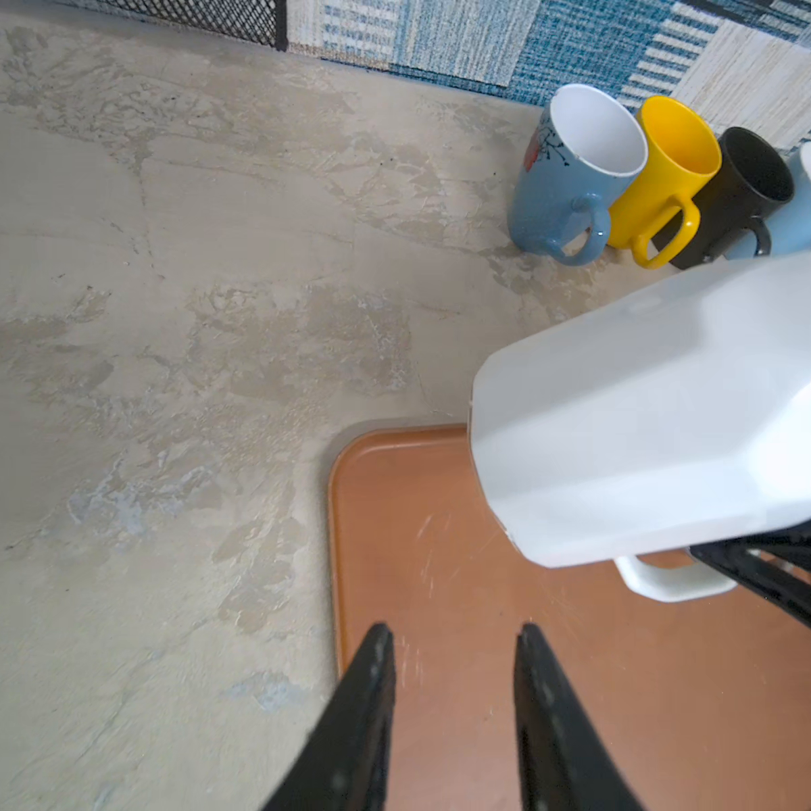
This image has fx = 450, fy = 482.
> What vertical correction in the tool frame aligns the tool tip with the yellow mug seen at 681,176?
7.0 cm up
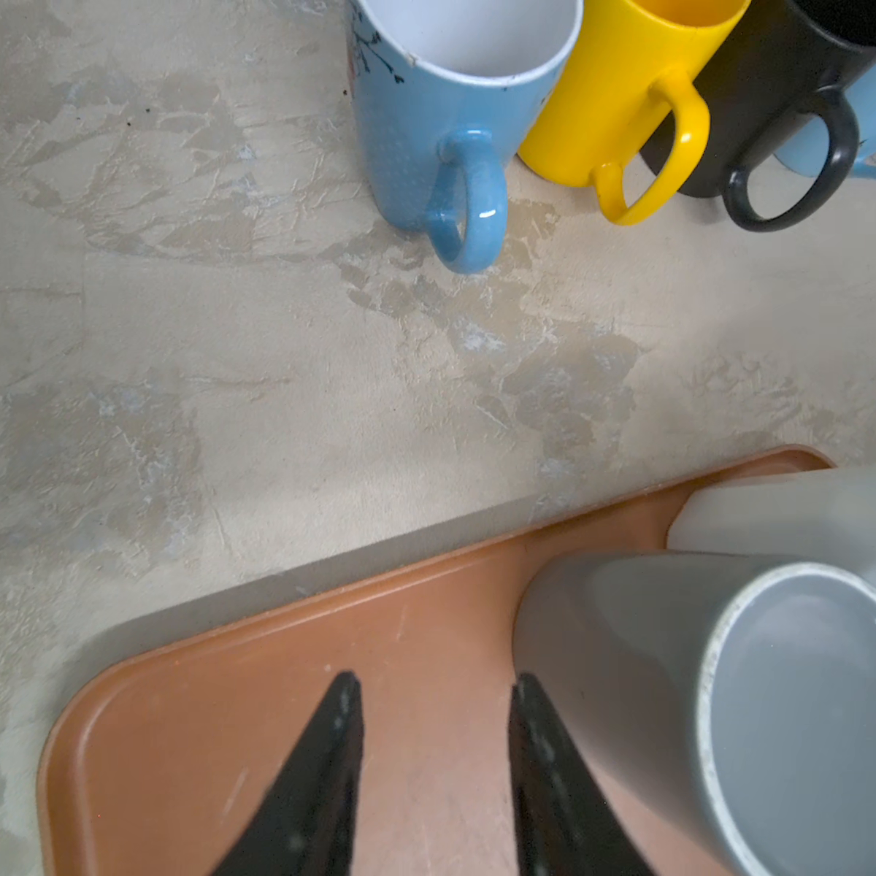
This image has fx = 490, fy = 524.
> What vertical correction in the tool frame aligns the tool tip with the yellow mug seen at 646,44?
12.6 cm up
